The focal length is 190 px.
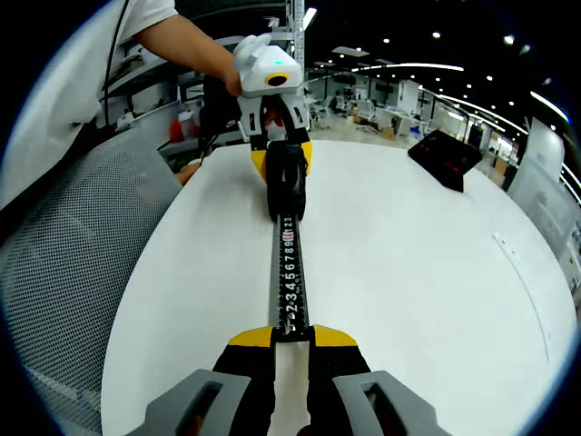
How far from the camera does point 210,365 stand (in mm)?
109

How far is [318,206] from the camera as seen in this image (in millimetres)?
260

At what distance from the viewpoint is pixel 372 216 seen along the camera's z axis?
243 mm

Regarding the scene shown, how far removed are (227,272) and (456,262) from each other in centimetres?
27.2

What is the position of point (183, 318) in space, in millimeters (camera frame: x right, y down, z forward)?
(-96, 76, 137)

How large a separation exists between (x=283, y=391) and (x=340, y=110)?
5707 millimetres

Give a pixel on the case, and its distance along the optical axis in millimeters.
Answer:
(286, 186), 213 millimeters

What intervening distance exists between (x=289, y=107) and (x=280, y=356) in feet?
0.949

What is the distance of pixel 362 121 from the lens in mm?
3828

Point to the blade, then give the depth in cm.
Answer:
[289,282], 15.3 cm

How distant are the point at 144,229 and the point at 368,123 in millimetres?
4707

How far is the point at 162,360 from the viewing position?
104mm

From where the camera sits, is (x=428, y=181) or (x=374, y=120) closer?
(x=428, y=181)

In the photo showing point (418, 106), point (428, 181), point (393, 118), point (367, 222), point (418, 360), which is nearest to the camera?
point (418, 360)

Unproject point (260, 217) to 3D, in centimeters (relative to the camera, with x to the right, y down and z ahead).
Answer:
(-4.1, -1.7, 24.2)

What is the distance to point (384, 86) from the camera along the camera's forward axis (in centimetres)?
397.6

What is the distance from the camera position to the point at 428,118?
12.307 ft

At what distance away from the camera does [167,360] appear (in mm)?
105

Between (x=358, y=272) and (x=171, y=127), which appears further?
(x=171, y=127)
